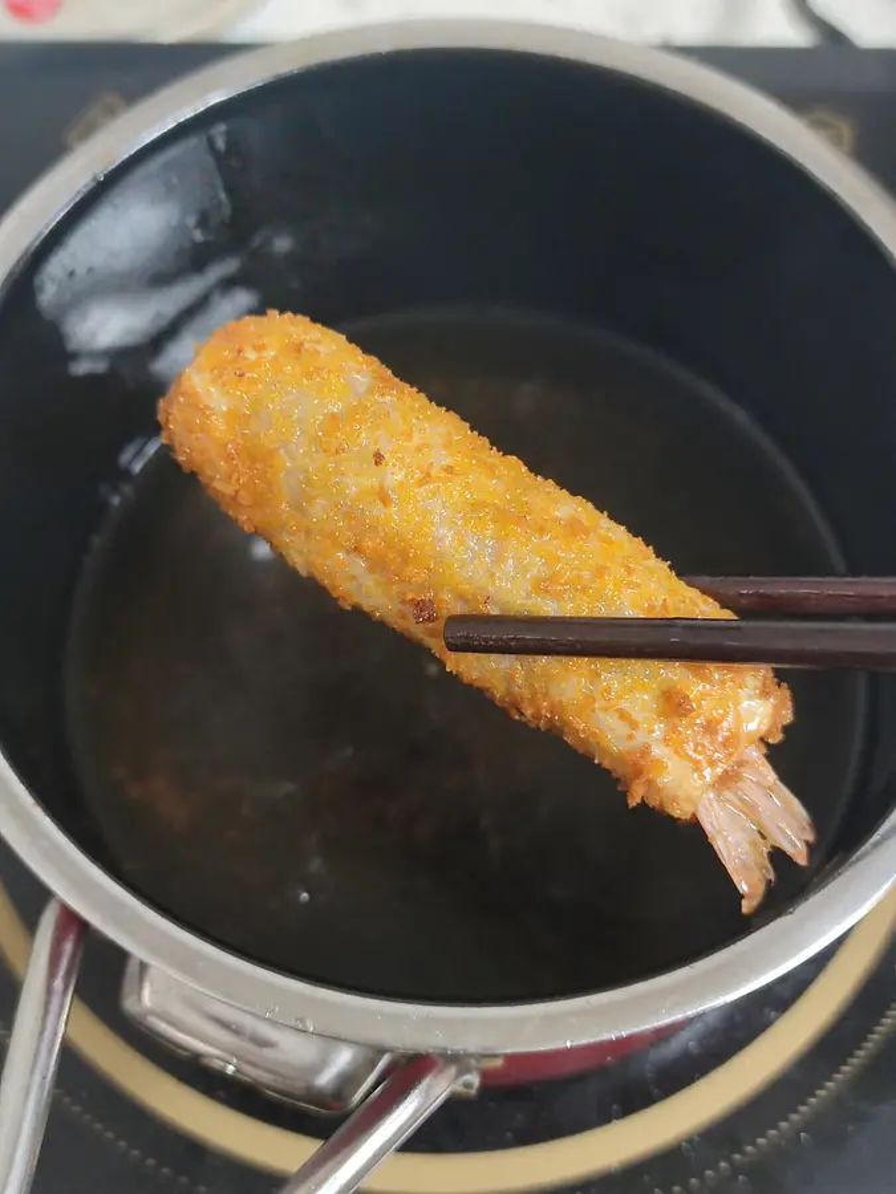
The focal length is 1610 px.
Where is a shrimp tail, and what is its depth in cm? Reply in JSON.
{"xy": [754, 824], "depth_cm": 24.7}
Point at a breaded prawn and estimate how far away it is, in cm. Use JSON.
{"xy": [478, 557], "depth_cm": 25.3}
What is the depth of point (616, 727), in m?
0.243
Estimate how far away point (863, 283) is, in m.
0.274
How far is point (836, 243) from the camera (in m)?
0.276
